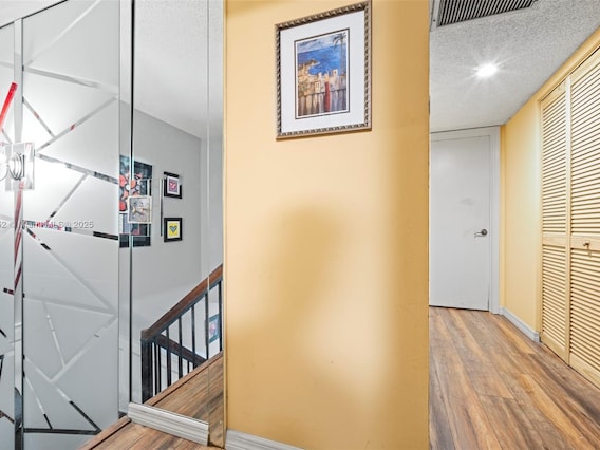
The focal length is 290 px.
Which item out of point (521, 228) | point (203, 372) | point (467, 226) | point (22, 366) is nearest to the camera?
point (203, 372)

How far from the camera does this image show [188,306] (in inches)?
56.5

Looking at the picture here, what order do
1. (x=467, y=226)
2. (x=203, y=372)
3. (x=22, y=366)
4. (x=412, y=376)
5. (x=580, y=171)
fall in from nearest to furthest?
1. (x=412, y=376)
2. (x=203, y=372)
3. (x=22, y=366)
4. (x=580, y=171)
5. (x=467, y=226)

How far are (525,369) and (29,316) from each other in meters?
3.32

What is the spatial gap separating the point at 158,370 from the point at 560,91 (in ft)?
11.5

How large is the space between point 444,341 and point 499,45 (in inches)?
93.8

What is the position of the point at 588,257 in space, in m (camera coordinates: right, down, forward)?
(1.98, 0.22, 2.03)

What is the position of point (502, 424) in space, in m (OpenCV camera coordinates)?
(1.07, 1.06, 1.56)

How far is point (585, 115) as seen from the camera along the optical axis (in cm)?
207

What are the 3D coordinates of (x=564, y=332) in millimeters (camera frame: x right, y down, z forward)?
(2037, 825, 2272)

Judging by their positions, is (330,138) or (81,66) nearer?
(330,138)

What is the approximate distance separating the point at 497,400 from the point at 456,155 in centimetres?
279

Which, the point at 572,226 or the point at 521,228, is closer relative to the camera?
the point at 572,226

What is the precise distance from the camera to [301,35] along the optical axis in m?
1.13

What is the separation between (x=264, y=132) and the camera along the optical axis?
1.21m

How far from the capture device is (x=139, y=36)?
146cm

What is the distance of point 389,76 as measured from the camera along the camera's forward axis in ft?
3.37

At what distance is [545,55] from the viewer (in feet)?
7.14

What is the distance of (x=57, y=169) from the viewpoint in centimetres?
159

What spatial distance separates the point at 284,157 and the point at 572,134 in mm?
2412

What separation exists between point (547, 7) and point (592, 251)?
1.56 metres

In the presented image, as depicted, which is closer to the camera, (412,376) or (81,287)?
(412,376)

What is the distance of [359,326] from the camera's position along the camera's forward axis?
1.07 metres
